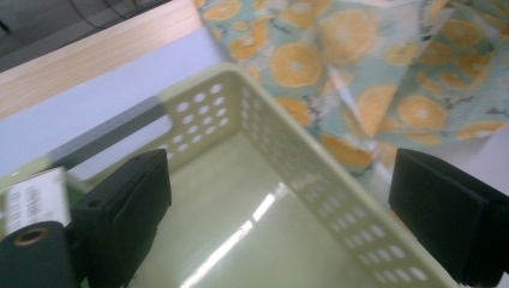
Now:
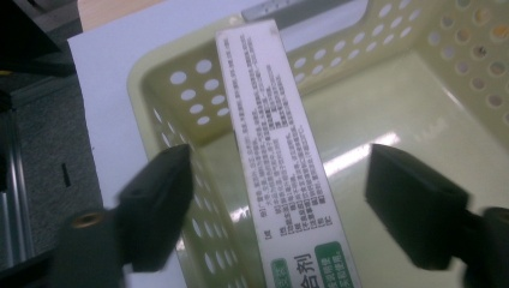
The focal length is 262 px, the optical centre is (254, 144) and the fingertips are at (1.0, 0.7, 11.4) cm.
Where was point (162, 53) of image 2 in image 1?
out of view
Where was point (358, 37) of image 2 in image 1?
[177, 138]
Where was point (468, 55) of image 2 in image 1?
[263, 139]
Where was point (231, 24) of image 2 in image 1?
[36, 169]
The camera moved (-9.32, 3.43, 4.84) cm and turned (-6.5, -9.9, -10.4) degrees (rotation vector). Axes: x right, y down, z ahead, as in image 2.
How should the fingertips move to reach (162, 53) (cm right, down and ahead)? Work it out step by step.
Same point in image 1: out of view, so can't triangulate
Estimated depth ≈ 13.1 cm
Right of the camera = (x - centre x) * depth / focal length = (162 - 254) * 13.1 / 262 = -4.6 cm
Down from the camera = (y - centre y) * depth / focal length = (53 - 144) * 13.1 / 262 = -4.5 cm
From the fingertips = (right, down, depth) - fingertips = (-4.6, -4.5, 13.1) - (1.0, 0.7, 11.4) = (-5.6, -5.2, 1.7) cm
Is that point where the fingertips would close? no
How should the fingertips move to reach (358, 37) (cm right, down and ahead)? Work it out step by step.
Same point in image 1: (177, 138)
Lens distortion: small
Without the rotation = (177, 138) rotated by (6.5, 9.9, 10.4) degrees = (228, 99)
Disparity in x = 228 - 358 = -130 px
Pixels from centre = 228 - 254 = -26 px
Depth = (focal length * move right - pixels from centre * move ahead) / disparity = (262 * (-9.32) - (-26) * 4.84) / (-130) = (-2441.84 - (-125.84)) / (-130) = -2316 / (-130) = 17.8 cm
Right of the camera = (x - centre x) * depth / focal length = (358 - 254) * 17.8 / 262 = 7.1 cm
Down from the camera = (y - centre y) * depth / focal length = (37 - 144) * 17.8 / 262 = -7.3 cm
From the fingertips = (right, down, depth) - fingertips = (7.1, -7.3, 17.8) - (1.0, 0.7, 11.4) = (6.1, -8.0, 6.4) cm
Is that point where the fingertips would close? no
